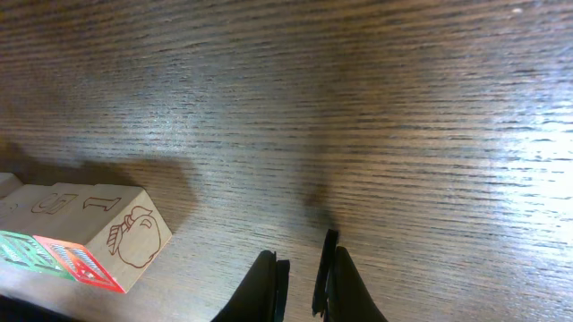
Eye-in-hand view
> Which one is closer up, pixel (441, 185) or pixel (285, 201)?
Pixel (441, 185).
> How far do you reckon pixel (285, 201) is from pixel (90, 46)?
76mm.
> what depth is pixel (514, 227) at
74mm.
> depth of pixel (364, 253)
98mm.
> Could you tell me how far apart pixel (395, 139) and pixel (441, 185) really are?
18mm.
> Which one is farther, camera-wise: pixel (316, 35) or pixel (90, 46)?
Pixel (90, 46).
